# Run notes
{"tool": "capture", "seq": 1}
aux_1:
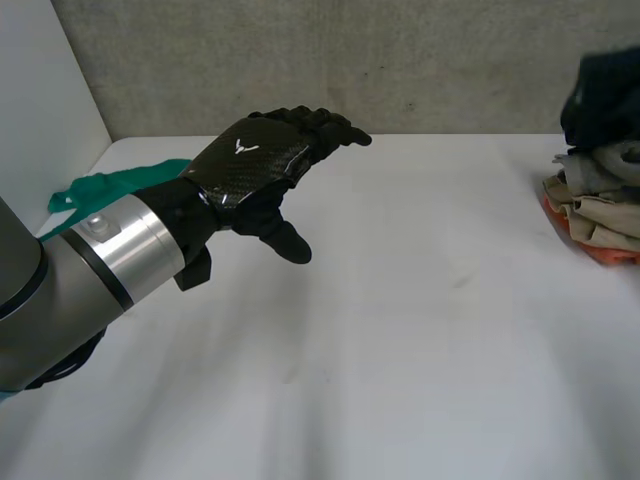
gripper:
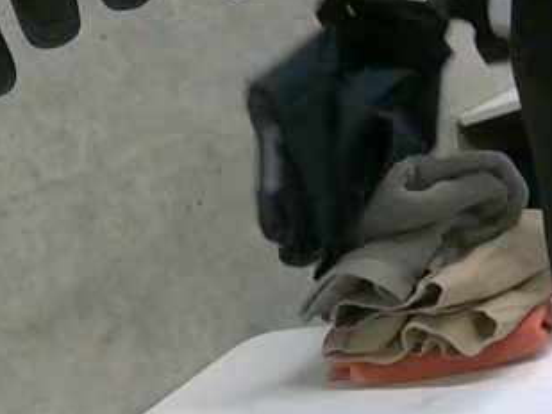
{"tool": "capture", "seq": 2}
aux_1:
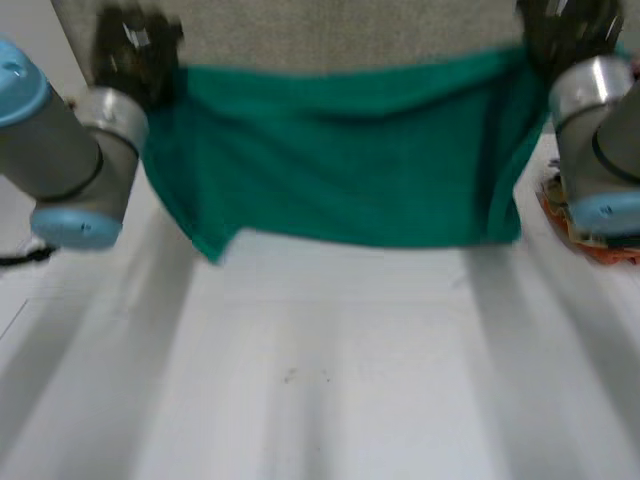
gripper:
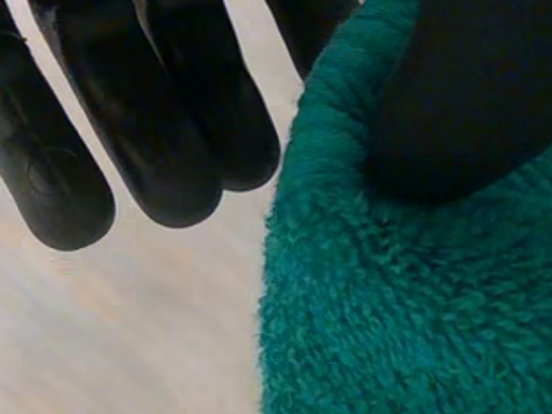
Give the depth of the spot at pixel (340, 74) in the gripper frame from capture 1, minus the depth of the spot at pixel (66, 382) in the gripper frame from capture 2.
0.096 metres.
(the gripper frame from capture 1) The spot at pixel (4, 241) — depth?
0.756 metres.
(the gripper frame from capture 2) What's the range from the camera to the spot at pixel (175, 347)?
0.532 metres.
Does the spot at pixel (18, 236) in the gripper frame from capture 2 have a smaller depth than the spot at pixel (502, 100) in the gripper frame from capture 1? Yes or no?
Yes.
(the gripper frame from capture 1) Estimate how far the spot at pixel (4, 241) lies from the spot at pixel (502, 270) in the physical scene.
0.514 metres.
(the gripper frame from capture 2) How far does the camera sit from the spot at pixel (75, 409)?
0.523 metres.
